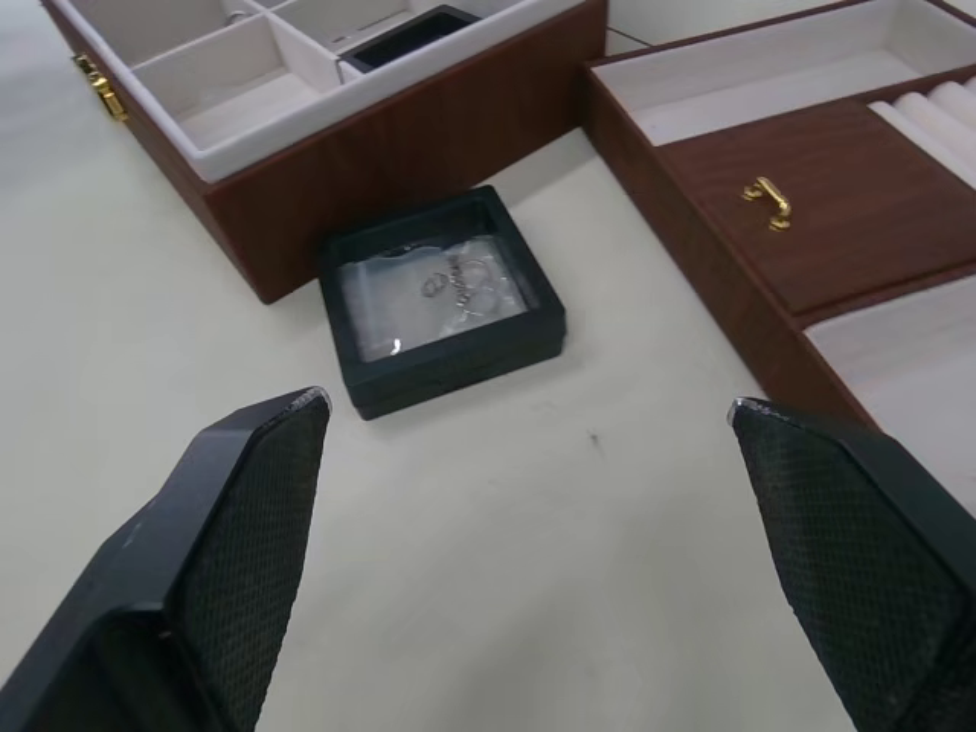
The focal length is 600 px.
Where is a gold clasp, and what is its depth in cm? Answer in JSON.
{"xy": [83, 61], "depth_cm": 23.1}
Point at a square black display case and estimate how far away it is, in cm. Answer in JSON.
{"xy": [388, 385], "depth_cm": 17.1}
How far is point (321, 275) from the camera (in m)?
0.197
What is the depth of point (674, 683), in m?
0.123
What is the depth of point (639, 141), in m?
0.207
